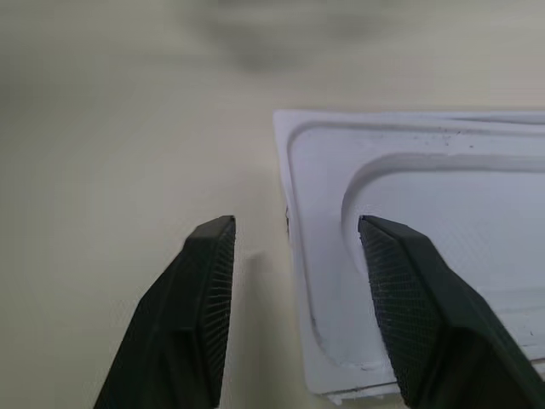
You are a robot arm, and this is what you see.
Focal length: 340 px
- distance camera to the point at (x=306, y=350) (inches): 3.7
- spatial distance the point at (x=370, y=313) to the point at (x=347, y=308) (inches): 0.3
- distance camera to the point at (x=459, y=135) (inches): 5.4
- shallower of the point at (x=370, y=313) and the point at (x=222, y=39): point at (x=370, y=313)
